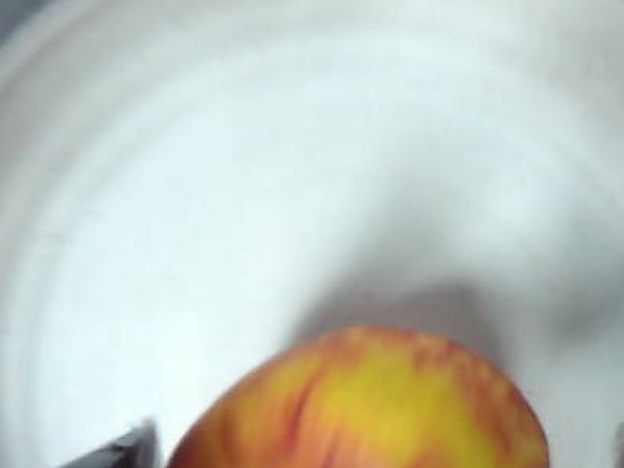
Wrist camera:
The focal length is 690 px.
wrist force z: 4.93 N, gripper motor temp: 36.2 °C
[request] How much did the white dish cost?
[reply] Can't tell from the photo.
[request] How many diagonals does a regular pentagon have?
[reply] A regular pentagon has five diagonals.
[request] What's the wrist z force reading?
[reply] 4.93 N
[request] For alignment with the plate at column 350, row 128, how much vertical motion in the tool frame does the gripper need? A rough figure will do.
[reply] The plate at column 350, row 128 is 5 centimetres up.
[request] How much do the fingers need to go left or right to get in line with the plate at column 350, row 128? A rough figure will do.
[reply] Close to 1 centimetre left.
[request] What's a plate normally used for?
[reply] It's normally used for holding or serving food.
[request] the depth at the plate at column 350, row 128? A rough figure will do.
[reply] It's about 16 centimetres away.
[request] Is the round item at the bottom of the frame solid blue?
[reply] No, it's a mottled mix of red and yellow.
